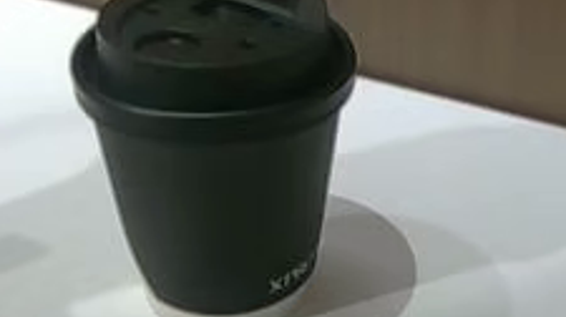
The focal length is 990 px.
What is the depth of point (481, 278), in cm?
37.9
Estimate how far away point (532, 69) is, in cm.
47.0
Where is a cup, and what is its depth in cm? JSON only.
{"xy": [215, 71], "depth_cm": 28.0}
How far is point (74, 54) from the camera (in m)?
0.31
